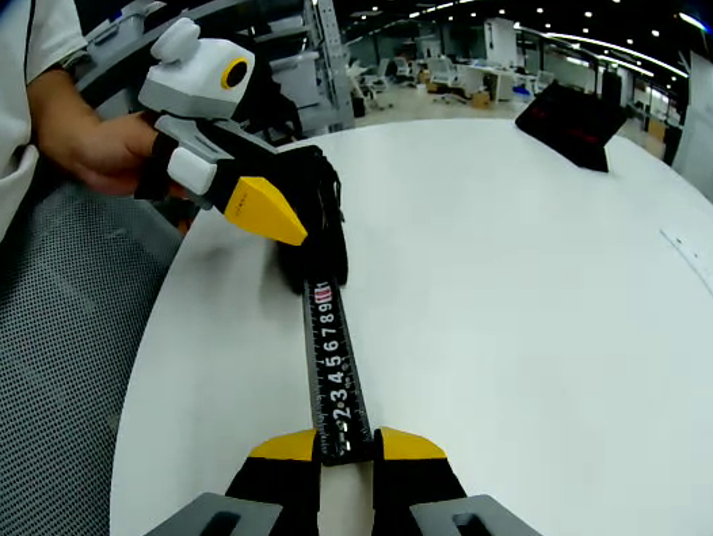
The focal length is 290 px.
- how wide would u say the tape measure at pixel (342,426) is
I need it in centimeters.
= 2.4
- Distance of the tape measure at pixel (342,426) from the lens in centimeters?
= 11.1
